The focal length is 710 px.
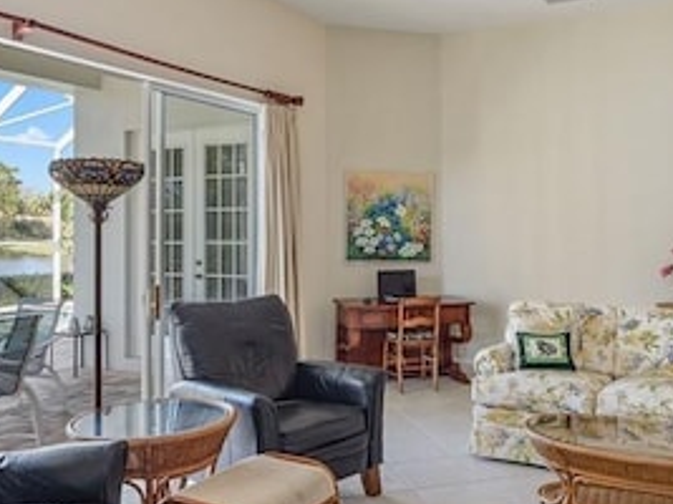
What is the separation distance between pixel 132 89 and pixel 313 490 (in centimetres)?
396

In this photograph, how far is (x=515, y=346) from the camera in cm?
415

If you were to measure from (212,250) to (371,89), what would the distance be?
213 centimetres

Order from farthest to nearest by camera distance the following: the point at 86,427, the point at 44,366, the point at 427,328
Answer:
1. the point at 427,328
2. the point at 44,366
3. the point at 86,427

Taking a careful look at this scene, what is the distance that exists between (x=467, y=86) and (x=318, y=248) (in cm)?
204

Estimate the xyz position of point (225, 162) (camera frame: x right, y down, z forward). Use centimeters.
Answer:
(-83, -69, 556)

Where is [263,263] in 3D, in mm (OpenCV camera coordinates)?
(-543, 87, 5571)

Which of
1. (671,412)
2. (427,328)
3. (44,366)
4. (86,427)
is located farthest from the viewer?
(427,328)

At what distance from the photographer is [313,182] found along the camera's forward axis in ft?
20.0

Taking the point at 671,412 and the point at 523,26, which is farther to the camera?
the point at 523,26

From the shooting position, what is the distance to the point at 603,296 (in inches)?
228

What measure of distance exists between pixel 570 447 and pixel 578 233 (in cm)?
326

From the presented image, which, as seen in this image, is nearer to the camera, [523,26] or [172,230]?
[172,230]

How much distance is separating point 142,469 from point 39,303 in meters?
3.02

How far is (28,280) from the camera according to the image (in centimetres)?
550

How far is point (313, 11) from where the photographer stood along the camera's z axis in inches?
232

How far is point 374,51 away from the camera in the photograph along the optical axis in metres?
6.44

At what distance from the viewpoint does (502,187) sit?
631cm

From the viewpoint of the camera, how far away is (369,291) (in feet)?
21.1

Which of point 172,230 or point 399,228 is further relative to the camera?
point 399,228

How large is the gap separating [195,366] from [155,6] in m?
2.36

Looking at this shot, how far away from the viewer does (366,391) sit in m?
3.60

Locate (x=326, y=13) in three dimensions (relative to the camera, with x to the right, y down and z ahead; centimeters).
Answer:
(-6, -199, 595)
